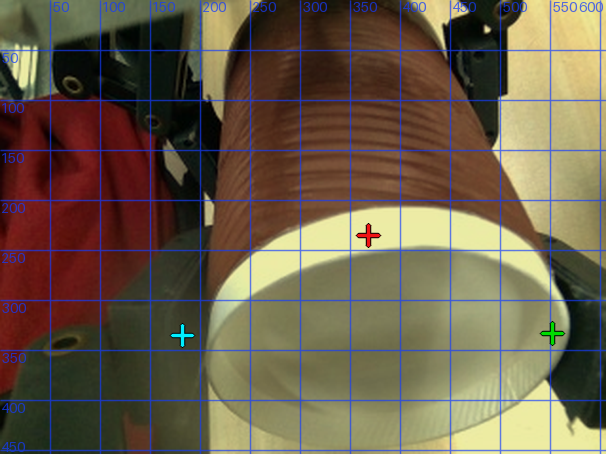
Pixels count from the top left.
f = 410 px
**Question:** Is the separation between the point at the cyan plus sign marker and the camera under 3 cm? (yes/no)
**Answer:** no

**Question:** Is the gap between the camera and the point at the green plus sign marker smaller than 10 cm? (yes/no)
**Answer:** yes

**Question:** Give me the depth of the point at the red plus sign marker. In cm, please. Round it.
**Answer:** 5 cm

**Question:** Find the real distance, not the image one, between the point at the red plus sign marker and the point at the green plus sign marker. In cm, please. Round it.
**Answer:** 4 cm

